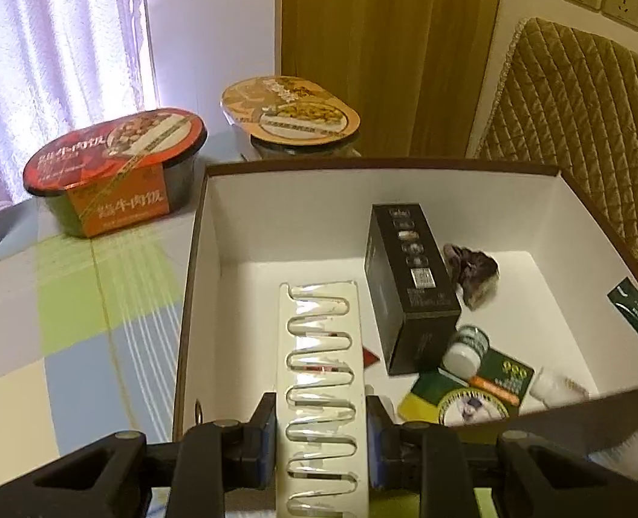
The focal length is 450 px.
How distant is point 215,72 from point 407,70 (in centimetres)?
37.0

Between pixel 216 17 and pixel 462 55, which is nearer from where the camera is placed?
pixel 216 17

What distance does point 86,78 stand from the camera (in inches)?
43.92

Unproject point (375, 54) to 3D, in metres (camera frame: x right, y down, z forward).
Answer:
(0.093, -0.342, 0.696)

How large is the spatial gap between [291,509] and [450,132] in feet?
3.088

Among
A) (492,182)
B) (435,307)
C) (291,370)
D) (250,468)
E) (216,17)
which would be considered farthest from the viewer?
(216,17)

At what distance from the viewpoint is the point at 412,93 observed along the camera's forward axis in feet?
2.616

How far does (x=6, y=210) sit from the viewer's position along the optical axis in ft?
1.625

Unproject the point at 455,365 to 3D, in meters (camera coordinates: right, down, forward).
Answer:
(0.109, 0.084, 0.342)

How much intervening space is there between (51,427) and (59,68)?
114.4 centimetres

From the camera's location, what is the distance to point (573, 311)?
0.383 m

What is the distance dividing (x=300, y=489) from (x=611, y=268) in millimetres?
332

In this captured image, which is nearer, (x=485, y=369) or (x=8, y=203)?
(x=485, y=369)

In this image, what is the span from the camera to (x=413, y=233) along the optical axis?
357 millimetres

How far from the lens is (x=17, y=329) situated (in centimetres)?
36.5

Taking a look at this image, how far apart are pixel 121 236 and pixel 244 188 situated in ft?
0.594

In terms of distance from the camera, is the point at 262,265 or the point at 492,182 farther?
the point at 262,265

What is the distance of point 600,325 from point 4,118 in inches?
57.16

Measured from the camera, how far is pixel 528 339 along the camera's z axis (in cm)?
37.9

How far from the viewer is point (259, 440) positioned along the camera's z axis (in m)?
0.104

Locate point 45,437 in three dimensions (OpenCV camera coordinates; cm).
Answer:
(-22.0, 13.8, 29.2)

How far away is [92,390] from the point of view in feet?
1.075

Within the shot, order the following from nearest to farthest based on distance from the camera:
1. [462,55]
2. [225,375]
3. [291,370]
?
1. [291,370]
2. [225,375]
3. [462,55]
